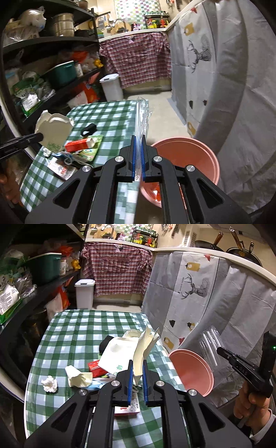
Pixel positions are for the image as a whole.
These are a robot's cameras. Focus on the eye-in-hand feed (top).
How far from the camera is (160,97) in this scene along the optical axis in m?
1.268

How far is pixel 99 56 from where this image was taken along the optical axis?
1101 mm

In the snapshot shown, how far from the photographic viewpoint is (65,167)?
21.4 cm

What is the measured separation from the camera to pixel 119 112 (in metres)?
0.494

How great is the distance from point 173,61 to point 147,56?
0.331m

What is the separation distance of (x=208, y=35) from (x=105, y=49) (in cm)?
113.0

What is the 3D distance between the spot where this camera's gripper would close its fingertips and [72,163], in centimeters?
22.4

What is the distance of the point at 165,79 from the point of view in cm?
126.9

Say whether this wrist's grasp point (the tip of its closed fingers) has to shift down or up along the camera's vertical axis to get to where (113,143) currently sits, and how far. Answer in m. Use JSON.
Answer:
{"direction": "down", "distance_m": 0.062}

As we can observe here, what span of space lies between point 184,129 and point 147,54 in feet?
2.974

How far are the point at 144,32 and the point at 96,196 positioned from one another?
132.9 cm

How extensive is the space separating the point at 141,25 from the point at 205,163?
6.437 feet

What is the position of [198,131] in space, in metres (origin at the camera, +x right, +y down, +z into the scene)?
(0.259, 0.080, 0.397)

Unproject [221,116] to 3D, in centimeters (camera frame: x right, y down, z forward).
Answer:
(28.2, 1.0, 27.6)

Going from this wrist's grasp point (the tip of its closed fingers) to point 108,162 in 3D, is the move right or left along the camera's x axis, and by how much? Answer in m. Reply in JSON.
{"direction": "left", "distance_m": 0.024}

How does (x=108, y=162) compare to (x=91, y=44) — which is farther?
(x=91, y=44)

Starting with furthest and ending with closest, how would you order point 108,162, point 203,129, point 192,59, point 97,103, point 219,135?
1. point 97,103
2. point 192,59
3. point 203,129
4. point 219,135
5. point 108,162

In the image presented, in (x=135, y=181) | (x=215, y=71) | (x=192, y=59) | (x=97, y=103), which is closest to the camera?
(x=135, y=181)

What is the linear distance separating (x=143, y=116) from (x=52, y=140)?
20.6 centimetres

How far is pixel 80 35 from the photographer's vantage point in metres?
0.760

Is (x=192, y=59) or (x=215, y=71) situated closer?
(x=215, y=71)

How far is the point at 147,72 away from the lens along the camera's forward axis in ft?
3.907

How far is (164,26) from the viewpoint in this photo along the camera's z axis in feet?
3.824

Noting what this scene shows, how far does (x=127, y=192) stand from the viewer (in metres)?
0.189

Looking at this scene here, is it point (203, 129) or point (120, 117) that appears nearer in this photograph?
point (203, 129)

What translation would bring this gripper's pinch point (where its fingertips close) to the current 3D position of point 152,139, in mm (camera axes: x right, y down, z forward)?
(109, 156, 623)

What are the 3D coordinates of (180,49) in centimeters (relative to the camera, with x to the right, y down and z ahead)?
(29.2, -43.5, 58.4)
